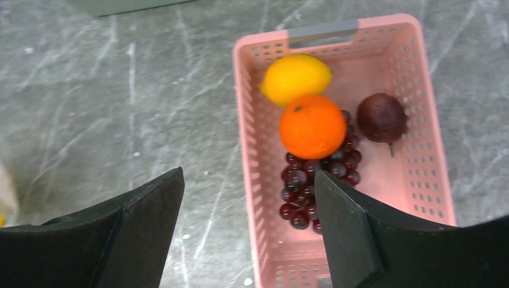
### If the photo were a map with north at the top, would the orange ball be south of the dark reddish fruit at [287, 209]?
No

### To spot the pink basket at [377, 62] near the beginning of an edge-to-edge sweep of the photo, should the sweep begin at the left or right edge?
Right

